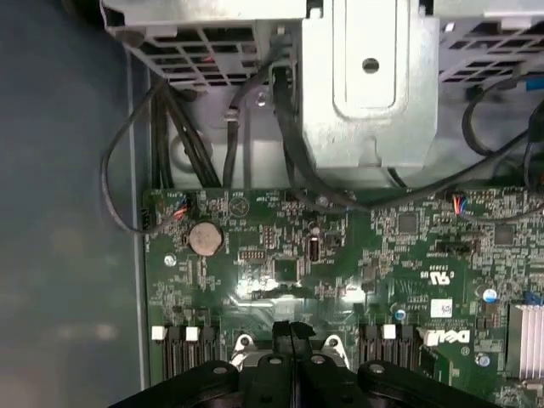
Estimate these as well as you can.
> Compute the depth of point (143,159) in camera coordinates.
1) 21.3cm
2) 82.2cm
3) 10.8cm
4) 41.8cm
1
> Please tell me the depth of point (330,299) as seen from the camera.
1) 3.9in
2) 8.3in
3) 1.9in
2
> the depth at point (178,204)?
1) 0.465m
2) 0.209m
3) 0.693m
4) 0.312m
2
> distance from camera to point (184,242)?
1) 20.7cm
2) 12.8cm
1
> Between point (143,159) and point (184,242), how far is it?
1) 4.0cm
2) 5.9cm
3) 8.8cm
2
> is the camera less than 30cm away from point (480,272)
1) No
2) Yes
2
